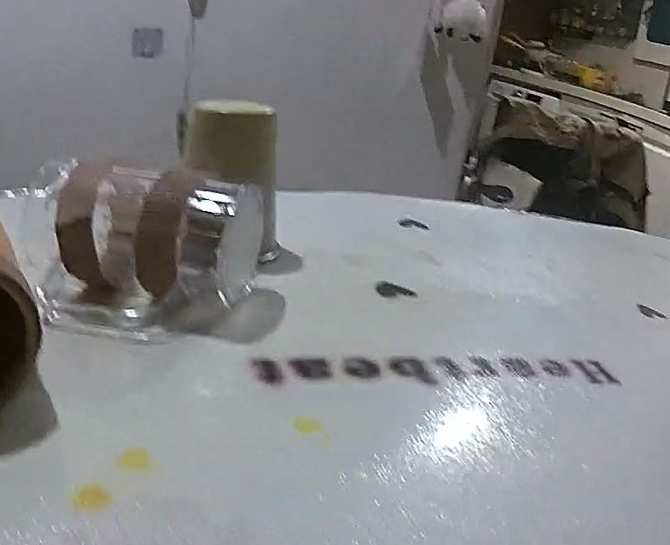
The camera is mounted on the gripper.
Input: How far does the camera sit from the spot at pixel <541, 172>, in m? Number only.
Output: 1.321
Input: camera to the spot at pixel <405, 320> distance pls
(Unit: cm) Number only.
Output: 38.1
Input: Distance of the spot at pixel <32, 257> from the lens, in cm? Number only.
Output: 37.4
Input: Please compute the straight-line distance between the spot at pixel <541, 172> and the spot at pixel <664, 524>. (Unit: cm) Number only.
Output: 117.4
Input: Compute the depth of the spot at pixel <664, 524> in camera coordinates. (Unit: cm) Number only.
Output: 23.3
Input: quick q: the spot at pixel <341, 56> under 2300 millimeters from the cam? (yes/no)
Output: yes
